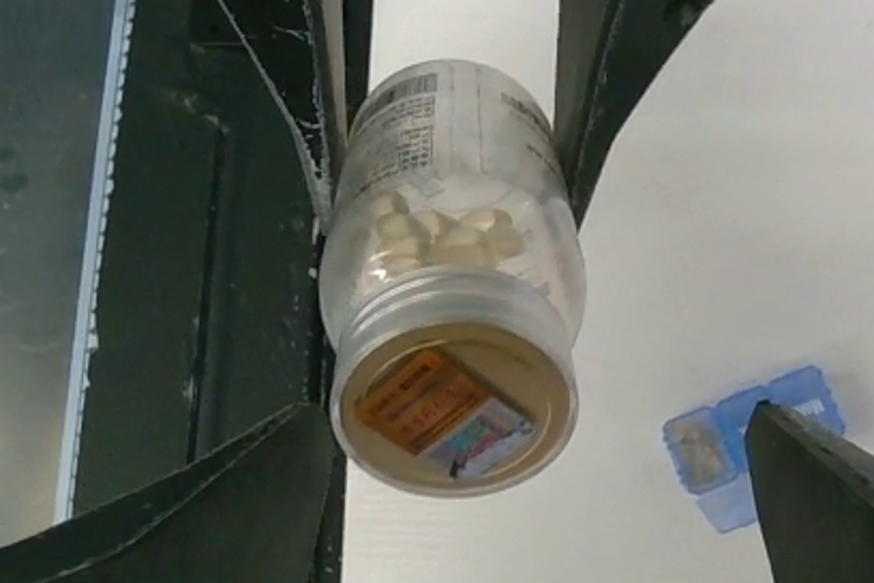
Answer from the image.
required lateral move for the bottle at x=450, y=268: left
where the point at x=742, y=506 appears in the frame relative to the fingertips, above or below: below
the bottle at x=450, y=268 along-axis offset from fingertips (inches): 0.4
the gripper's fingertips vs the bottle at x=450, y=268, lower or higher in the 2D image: lower
